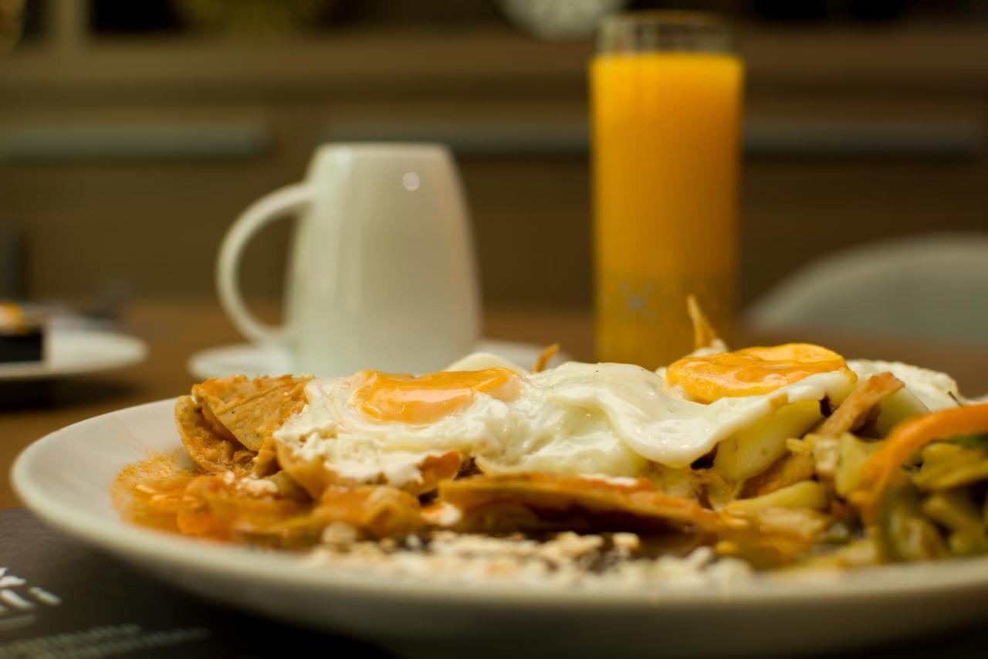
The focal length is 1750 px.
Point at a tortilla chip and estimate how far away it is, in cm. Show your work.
Location: (569, 506)
Endpoints: (441, 497), (717, 515)
Span in the image = sqrt((717 - 441)**2 + (515 - 497)**2) = 277 px
True span ~ 7.1 cm
Depth = focal length * true span / span in the image = 1750 * 7.1 / 277 = 44.9 cm
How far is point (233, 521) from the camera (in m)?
0.447
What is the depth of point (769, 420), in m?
0.470
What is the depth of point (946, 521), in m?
0.426
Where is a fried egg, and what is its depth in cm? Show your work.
Location: (556, 412)
Endpoints: (275, 436), (852, 384)
Span in the image = sqrt((852 - 275)**2 + (436 - 384)**2) = 579 px
True span ~ 15.8 cm
Depth = focal length * true span / span in the image = 1750 * 15.8 / 579 = 47.8 cm
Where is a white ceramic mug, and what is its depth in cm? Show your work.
Location: (367, 263)
Endpoints: (254, 339), (461, 197)
Span in the image = sqrt((461 - 254)**2 + (339 - 197)**2) = 251 px
True span ~ 9.6 cm
Depth = focal length * true span / span in the image = 1750 * 9.6 / 251 = 66.9 cm
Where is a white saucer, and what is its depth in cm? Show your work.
Location: (282, 359)
Endpoints: (187, 365), (563, 353)
Span in the image = sqrt((563 - 187)**2 + (365 - 353)**2) = 376 px
True span ~ 14.6 cm
Depth = focal length * true span / span in the image = 1750 * 14.6 / 376 = 68.0 cm
